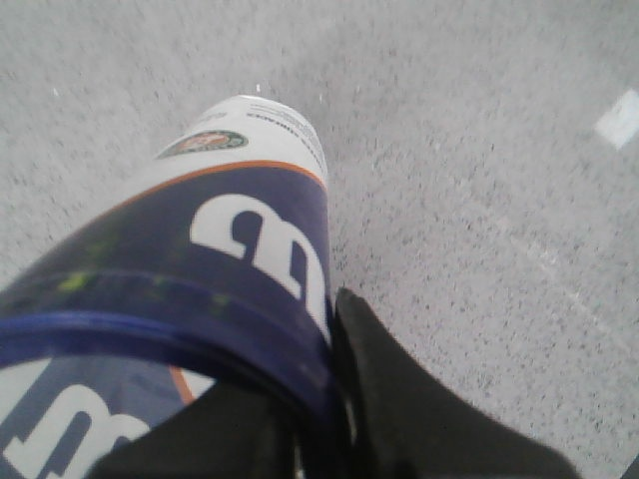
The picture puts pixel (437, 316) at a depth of 318 mm.
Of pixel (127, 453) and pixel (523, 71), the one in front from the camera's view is pixel (127, 453).
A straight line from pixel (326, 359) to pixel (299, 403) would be 14 mm long.
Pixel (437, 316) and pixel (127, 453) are 279 mm apart.
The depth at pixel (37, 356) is 77 mm.
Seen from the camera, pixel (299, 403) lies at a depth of 81 mm.
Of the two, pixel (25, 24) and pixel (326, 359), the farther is pixel (25, 24).
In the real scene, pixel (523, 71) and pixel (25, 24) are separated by 355 mm, point to point.
